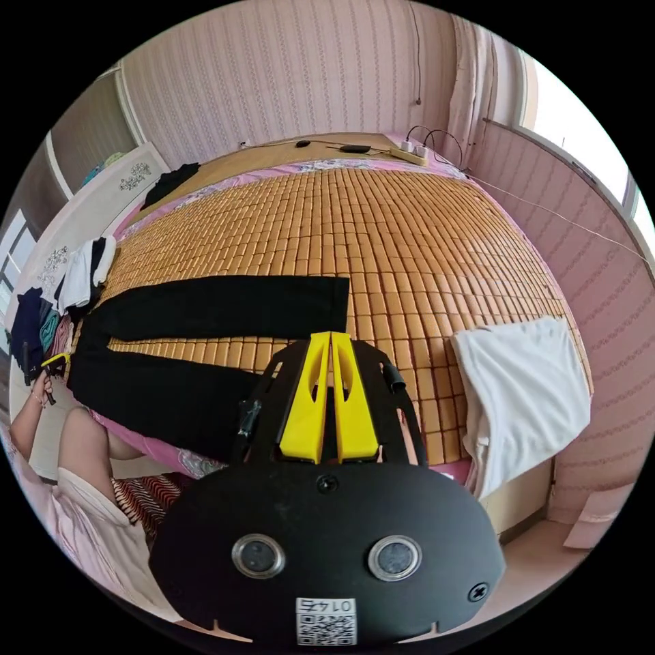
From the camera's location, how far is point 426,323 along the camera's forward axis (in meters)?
0.244

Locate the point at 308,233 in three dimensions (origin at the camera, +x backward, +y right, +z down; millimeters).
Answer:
(-356, -42, -203)

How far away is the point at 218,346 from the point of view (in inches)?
10.23

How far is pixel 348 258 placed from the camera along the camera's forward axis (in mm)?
314

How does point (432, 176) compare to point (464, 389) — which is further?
point (432, 176)

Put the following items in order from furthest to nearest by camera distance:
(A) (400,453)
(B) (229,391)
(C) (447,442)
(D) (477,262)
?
1. (D) (477,262)
2. (B) (229,391)
3. (C) (447,442)
4. (A) (400,453)

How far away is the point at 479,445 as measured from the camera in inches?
5.63

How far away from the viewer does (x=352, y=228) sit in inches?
13.81

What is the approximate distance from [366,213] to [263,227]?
9.43 inches

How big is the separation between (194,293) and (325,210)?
337mm

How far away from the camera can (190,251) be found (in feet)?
1.291

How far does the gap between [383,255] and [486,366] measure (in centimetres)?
23.7

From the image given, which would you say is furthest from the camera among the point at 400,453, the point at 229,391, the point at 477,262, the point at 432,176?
the point at 432,176

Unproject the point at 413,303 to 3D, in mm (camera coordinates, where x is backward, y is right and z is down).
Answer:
(-260, 124, -43)

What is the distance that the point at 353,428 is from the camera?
64 millimetres

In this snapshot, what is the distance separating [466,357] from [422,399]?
0.071m

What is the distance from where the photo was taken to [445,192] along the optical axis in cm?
43.1

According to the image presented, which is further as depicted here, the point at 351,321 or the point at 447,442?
the point at 351,321

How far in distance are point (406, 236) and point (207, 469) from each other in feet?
1.693

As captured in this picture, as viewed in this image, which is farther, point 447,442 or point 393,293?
point 393,293

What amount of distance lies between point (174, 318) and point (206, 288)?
0.084m

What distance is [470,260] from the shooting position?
29.9 cm

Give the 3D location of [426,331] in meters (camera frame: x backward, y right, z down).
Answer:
(-0.239, 0.133, -0.003)
